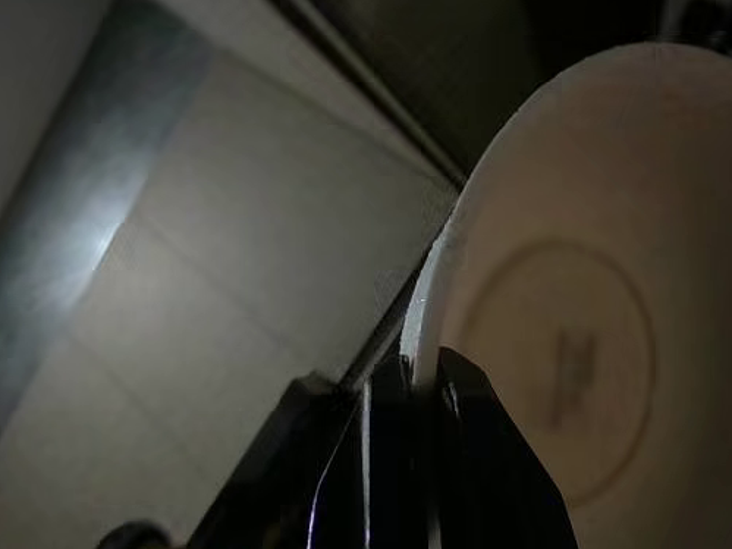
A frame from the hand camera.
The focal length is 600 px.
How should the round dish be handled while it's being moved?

Keep a steady grip on its rim and move it slowly so it doesn't slip or knock against anything.

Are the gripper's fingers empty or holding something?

Holding a dish by its rim

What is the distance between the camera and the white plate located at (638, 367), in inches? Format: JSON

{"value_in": 6.4}

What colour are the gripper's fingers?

Black

